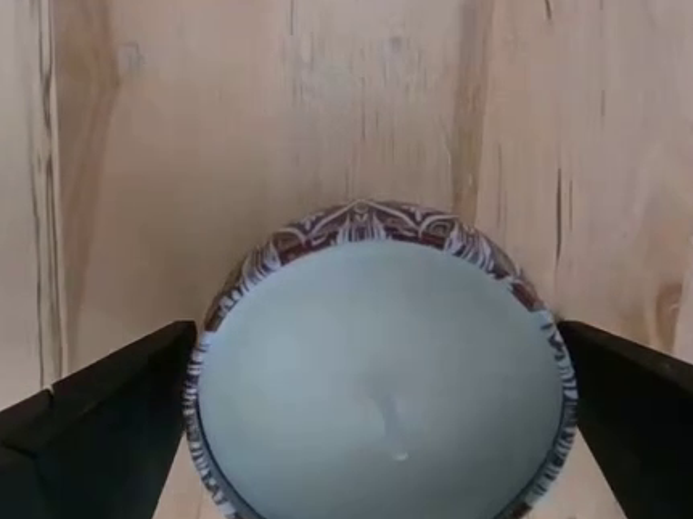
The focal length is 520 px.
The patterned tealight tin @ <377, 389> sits 21 mm from the gripper's fingertips.
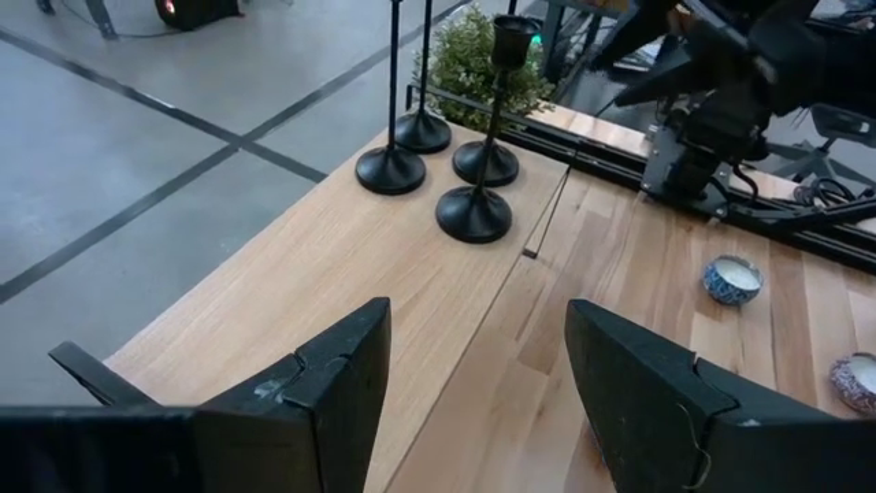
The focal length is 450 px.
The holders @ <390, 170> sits 339 mm from the gripper's fingertips.
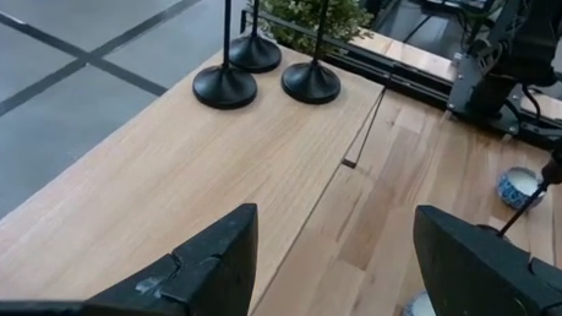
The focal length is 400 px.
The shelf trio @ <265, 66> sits 389 mm from the gripper's fingertips.
